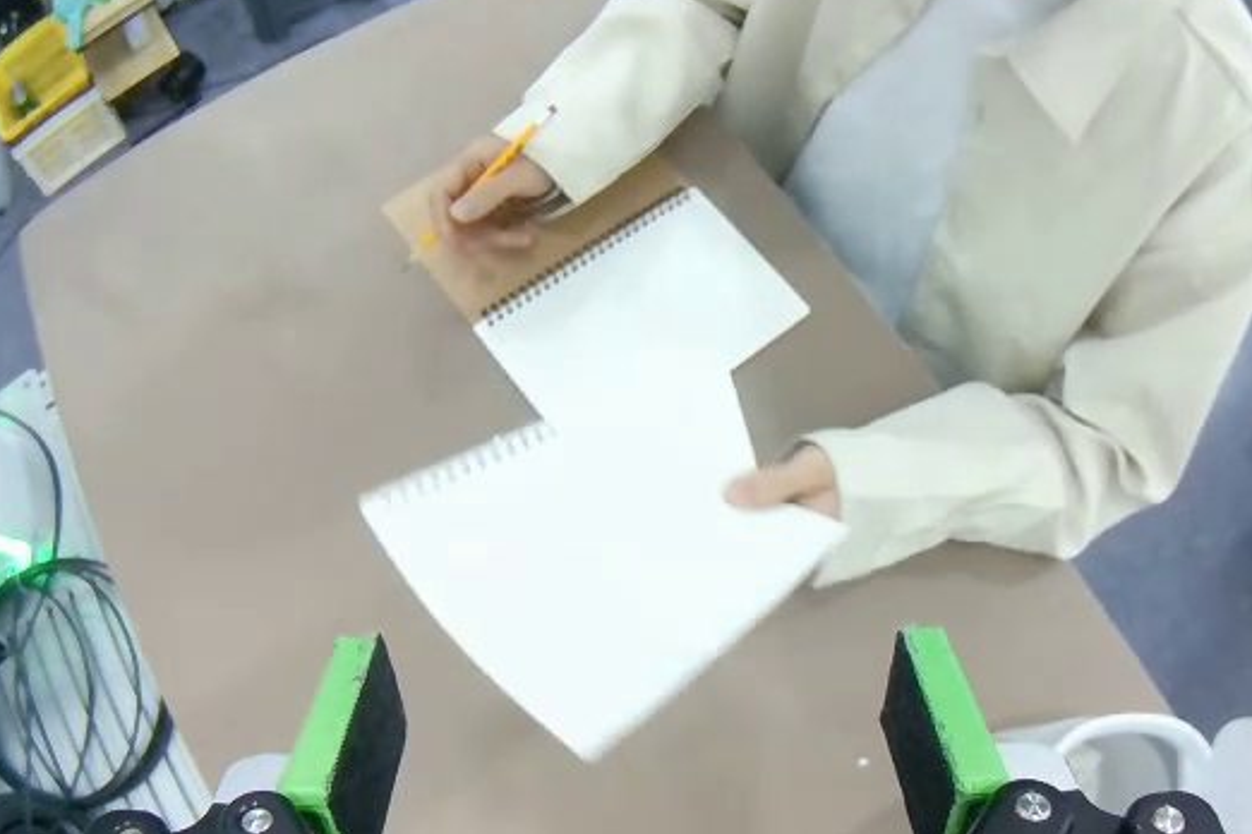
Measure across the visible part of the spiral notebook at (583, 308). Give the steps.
True size ≈ 20.9 cm
Endpoints: (489, 349), (744, 241)
Size in pixels = √((744 − 489)² + (349 − 241)²) = 277 px
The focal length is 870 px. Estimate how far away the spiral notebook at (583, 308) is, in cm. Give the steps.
Depth = focal length × true size / size in pixels = 870 × 20.9 / 277 = 65.6 cm
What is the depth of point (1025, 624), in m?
0.58
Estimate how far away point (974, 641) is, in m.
0.57
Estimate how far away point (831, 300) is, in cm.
64.9
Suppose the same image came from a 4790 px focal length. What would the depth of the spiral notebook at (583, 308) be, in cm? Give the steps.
Depth = focal length × true size / size in pixels = 4790 × 20.9 / 277 = 361.4 cm
